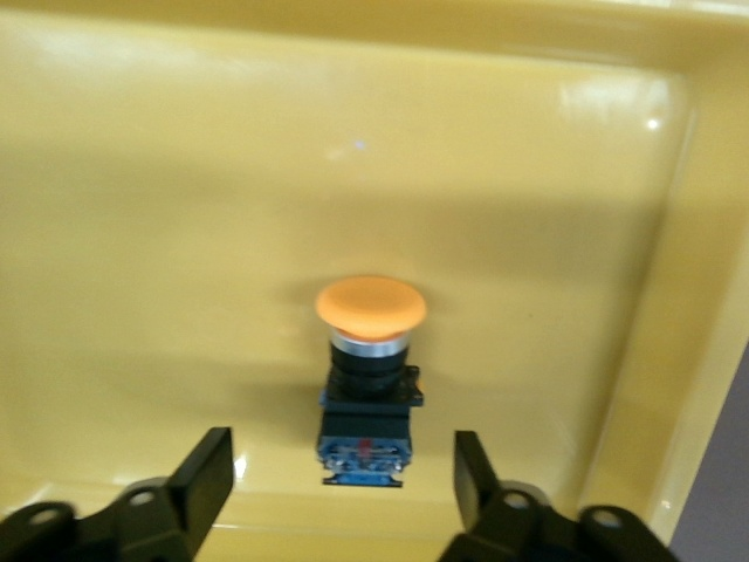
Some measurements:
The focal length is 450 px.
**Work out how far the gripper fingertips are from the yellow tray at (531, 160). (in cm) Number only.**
12.3

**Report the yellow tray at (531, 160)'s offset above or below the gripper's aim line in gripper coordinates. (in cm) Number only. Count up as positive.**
10.3

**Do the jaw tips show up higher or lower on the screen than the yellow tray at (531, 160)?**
lower

